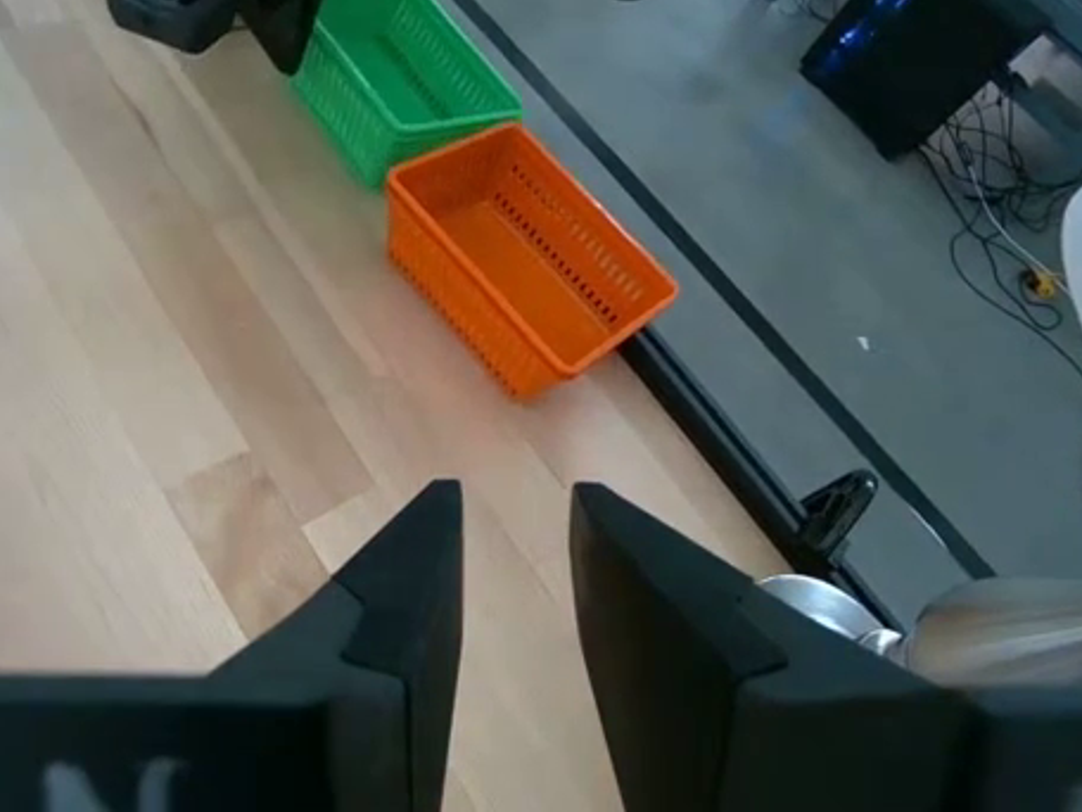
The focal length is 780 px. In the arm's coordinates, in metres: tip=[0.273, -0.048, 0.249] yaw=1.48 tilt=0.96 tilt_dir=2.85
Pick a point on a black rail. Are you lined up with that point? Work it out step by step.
Black rail: at (729, 433)
Where the gripper would land if lowered straight down: (295, 760)
Error right in the picture ~ 0.247 m
Error up in the picture ~ 0.193 m
Picture right, in the arm's axes = (cos(yaw), sin(yaw)) = (cos(1.48), sin(1.48)) = (0.091, 0.996)
Picture up, in the arm's axes = (-sin(yaw), cos(yaw)) = (-0.996, 0.091)
Move = error right * picture right + error up * picture up = 0.247 * (0.091, 0.996) + 0.193 * (-0.996, 0.091) = (-0.170, 0.264) m
New position = tip + move = (0.273, -0.048) + (-0.170, 0.264) = (0.103, 0.216) m
Distance to move = sqrt((-0.170)**2 + 0.264**2) = 0.314 m
Lined up (within 0.02 m)? 0.314 >= 0.02, so no
